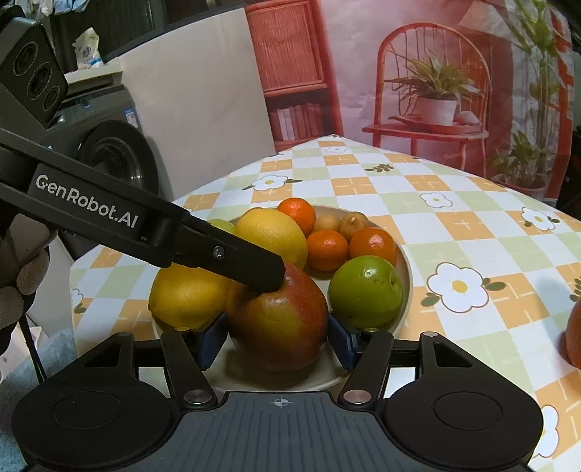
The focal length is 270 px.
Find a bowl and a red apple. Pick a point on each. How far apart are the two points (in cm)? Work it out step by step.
Bowl: pixel (231, 371), depth ~ 15.6 cm
Red apple: pixel (281, 326), depth ~ 11.3 cm
Gap in the image plane ~ 5.2 cm
Depth gap = 15.6 - 11.3 = 4.3 cm
Total distance = sqrt(gap in the image plane**2 + depth gap**2) = sqrt(5.2**2 + 4.3**2) = 6.7 cm
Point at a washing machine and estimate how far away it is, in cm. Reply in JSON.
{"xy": [93, 128], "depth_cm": 74.3}
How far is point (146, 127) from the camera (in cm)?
104.6
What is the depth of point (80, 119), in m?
0.676
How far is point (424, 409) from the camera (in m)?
0.046
